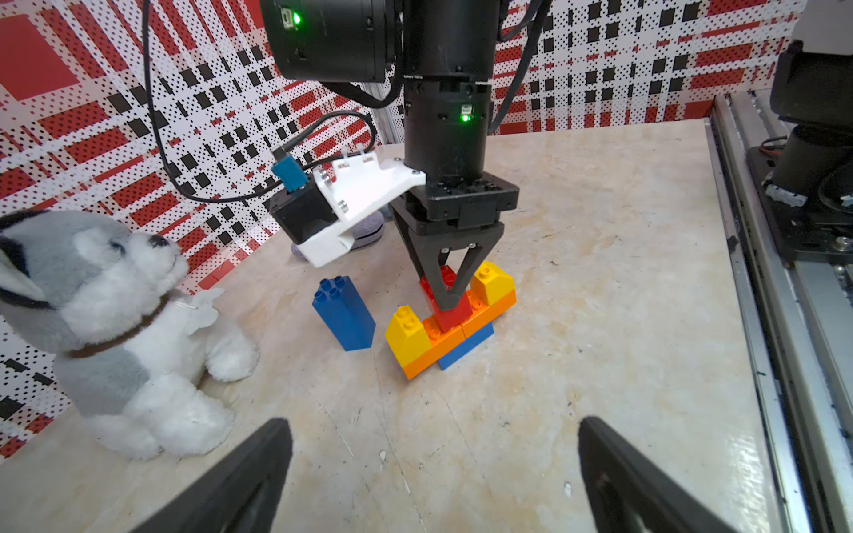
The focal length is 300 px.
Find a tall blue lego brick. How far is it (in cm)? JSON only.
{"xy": [339, 304], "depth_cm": 29.6}
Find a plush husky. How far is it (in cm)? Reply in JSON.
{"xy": [93, 304], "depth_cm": 23.2}
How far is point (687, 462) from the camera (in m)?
0.20
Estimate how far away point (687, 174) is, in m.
0.41
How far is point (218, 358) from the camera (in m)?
0.34
